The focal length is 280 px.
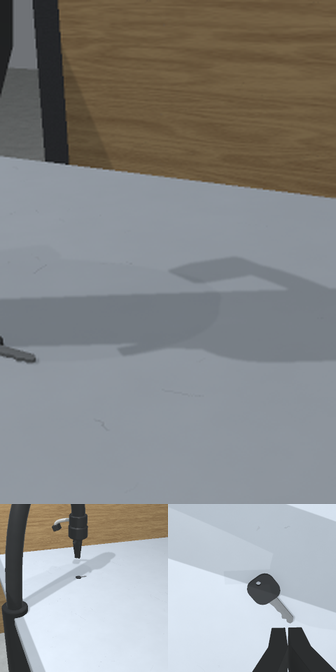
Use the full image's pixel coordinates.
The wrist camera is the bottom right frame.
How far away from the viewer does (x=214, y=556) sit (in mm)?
216

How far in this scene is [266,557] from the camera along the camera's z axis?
21.6 centimetres

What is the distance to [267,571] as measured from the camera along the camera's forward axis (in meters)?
0.22

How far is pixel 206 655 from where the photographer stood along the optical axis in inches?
10.05

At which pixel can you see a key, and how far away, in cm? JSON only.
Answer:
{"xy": [268, 594], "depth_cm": 22.6}

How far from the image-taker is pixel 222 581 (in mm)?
225

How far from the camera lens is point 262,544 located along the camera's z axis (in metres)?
0.21

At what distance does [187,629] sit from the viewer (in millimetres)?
243

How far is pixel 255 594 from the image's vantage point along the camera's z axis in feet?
0.74
